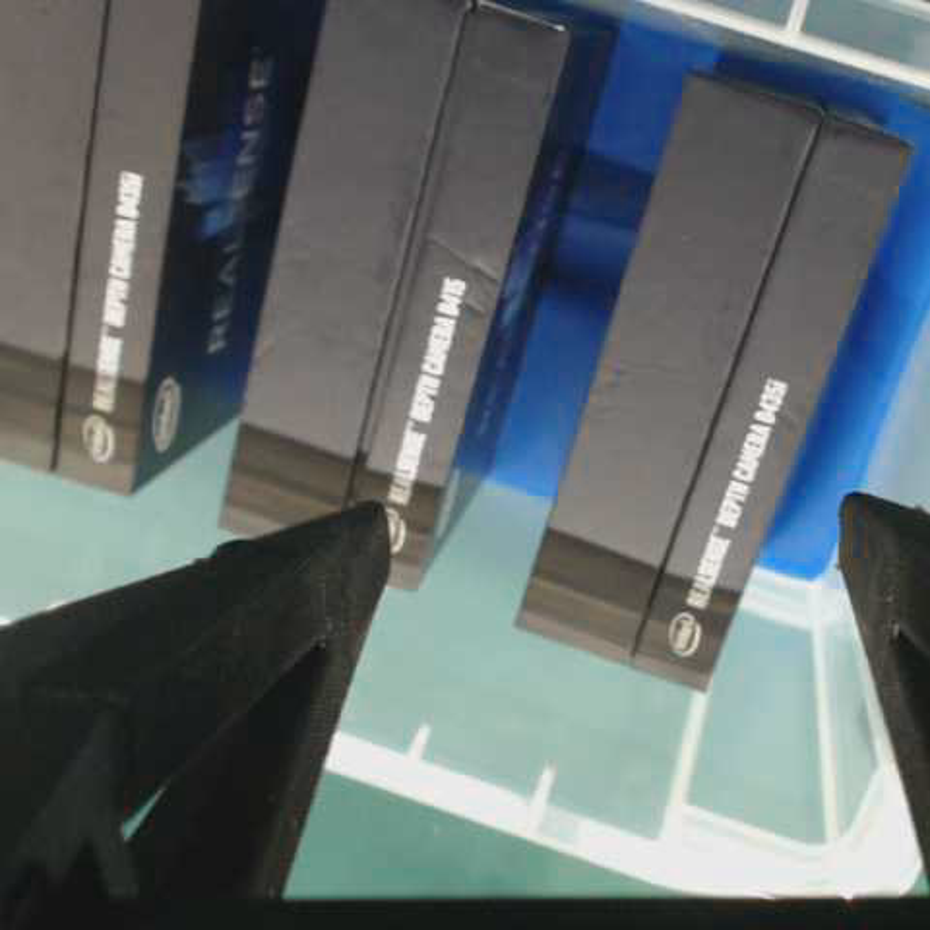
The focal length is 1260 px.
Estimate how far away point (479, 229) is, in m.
0.294
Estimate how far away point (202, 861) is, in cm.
11.8
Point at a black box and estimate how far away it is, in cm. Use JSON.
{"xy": [739, 146], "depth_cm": 28.1}
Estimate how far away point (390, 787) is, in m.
0.294
